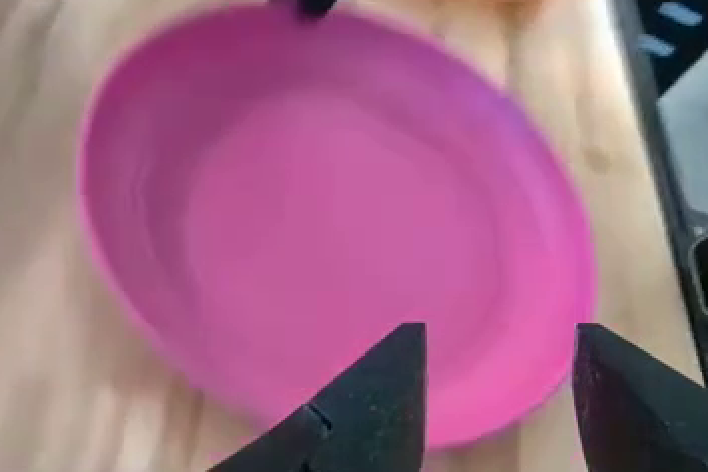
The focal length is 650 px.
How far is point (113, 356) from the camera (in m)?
0.195
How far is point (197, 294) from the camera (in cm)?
20.7
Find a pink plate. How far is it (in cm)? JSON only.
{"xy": [327, 193], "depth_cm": 26.0}
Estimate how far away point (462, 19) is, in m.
0.370
